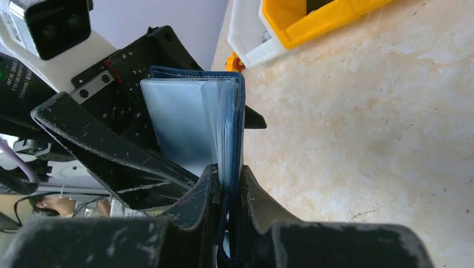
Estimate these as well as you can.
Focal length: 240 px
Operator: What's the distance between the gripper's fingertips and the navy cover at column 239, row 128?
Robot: Roughly 0.043 metres.
